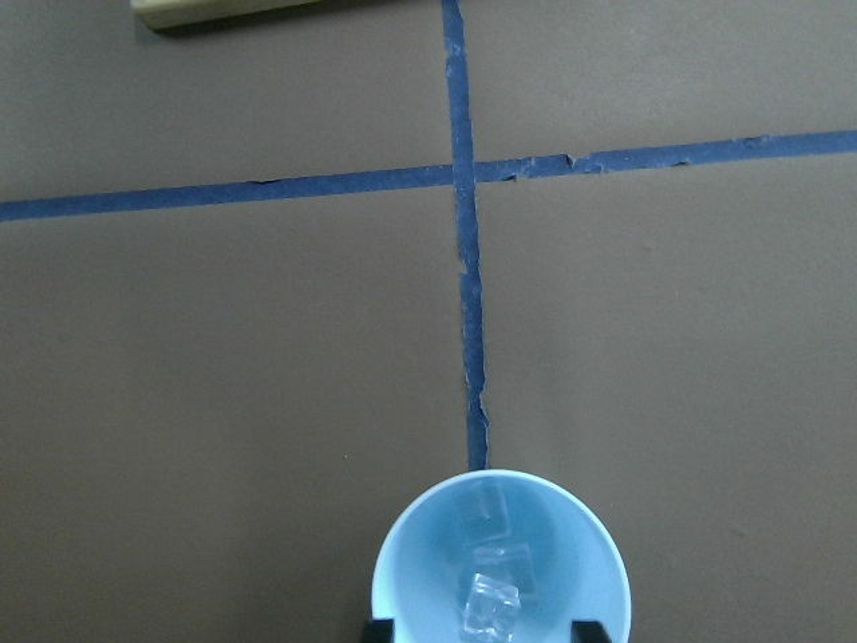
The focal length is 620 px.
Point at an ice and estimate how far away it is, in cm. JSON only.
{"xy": [492, 608], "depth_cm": 25.3}
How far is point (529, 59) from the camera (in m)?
0.29
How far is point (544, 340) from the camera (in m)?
0.27
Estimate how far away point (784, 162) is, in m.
0.27
